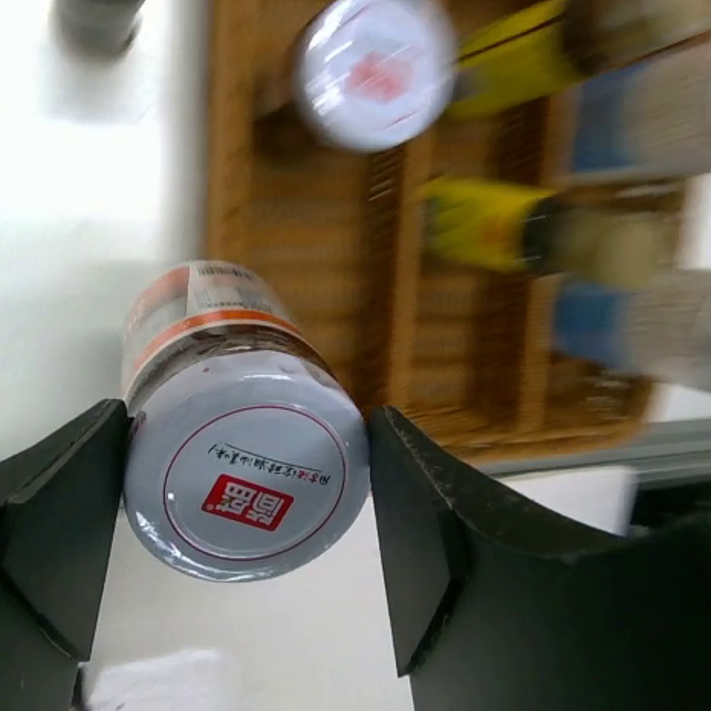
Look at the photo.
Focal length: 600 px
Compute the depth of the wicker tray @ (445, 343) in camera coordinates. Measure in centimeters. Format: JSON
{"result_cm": 39}
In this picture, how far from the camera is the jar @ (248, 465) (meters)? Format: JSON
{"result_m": 0.14}
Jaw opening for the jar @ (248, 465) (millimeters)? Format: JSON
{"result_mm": 52}
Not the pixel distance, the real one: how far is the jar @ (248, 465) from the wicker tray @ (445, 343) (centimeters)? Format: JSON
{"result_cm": 28}
